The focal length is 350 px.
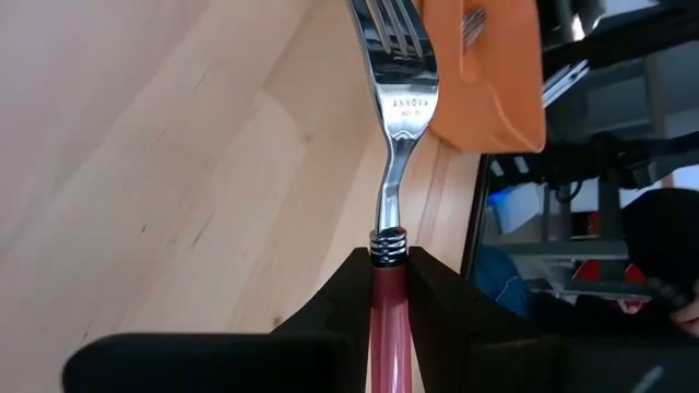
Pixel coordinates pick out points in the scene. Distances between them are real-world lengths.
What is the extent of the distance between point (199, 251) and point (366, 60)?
137 millimetres

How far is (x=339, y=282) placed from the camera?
3.11 inches

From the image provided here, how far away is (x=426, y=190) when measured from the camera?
347 mm

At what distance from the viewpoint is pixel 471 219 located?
1.365ft

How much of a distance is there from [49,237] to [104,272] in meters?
0.024

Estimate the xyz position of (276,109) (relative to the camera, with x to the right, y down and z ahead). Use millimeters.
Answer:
(-48, -57, 224)

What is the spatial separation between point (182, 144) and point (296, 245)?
0.089 meters

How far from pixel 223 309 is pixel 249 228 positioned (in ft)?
0.149

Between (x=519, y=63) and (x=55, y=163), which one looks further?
(x=519, y=63)

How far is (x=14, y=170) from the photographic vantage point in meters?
0.131

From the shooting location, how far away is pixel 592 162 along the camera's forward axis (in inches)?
25.31

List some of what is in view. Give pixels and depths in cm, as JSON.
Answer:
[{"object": "pink-handled fork", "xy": [390, 286], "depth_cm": 9.8}]

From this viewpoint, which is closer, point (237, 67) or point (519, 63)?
point (237, 67)

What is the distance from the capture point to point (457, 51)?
321 millimetres

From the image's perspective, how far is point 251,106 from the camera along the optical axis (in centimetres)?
21.0

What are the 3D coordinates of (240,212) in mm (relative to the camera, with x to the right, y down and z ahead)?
(-63, 7, 199)

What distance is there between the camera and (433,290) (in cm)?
7.6
